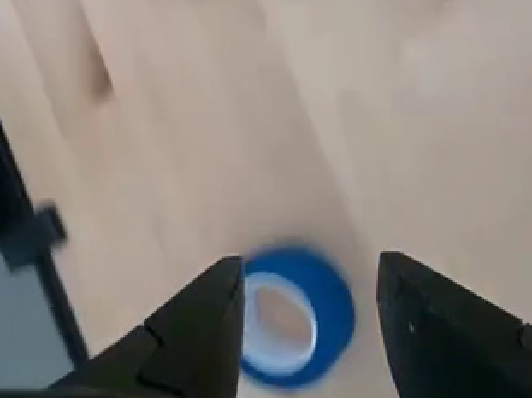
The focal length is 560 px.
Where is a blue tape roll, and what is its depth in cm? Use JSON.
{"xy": [289, 270], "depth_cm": 23.9}
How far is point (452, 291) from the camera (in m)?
0.086
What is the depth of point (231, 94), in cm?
26.2
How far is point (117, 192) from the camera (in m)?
0.305
